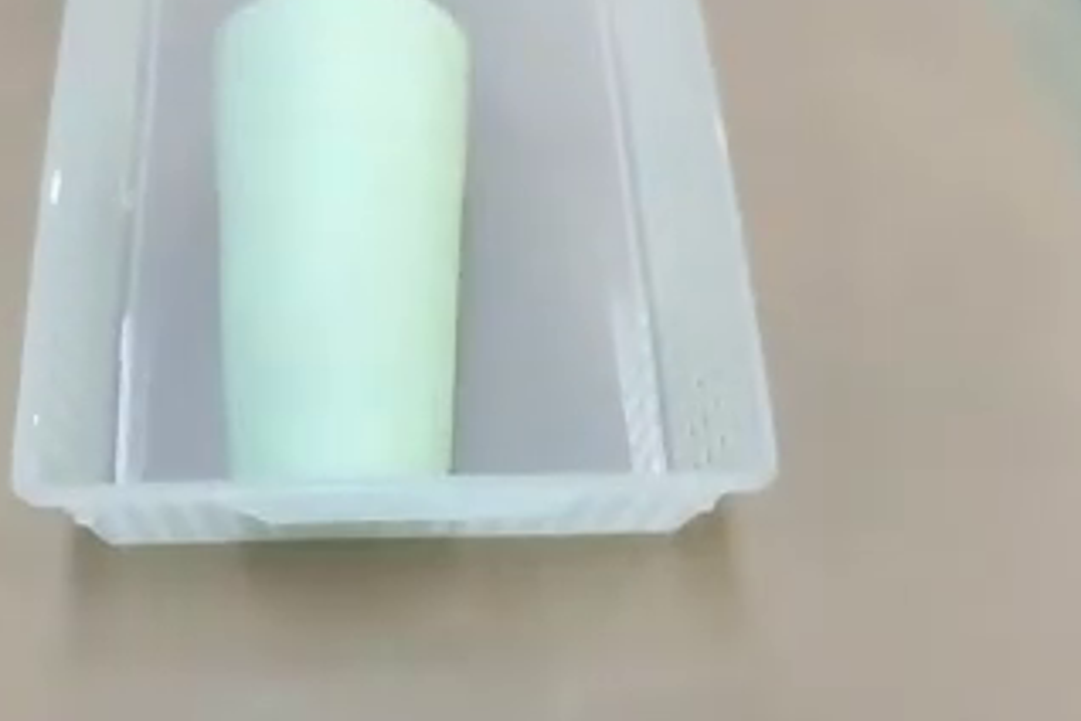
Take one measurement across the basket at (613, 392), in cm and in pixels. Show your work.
True span ~ 21.3 cm
Edge pixels: (45, 167), (725, 152)
Apparent span = sqrt((725 - 45)**2 + (167 - 152)**2) = 680 px
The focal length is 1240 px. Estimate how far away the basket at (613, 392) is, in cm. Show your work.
Distance = focal length * true span / apparent span = 1240 * 21.3 / 680 = 38.8 cm
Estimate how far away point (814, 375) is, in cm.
43.7
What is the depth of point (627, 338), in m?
0.443
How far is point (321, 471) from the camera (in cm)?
34.2
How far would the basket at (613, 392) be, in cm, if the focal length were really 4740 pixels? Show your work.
Distance = focal length * true span / apparent span = 4740 * 21.3 / 680 = 148.5 cm
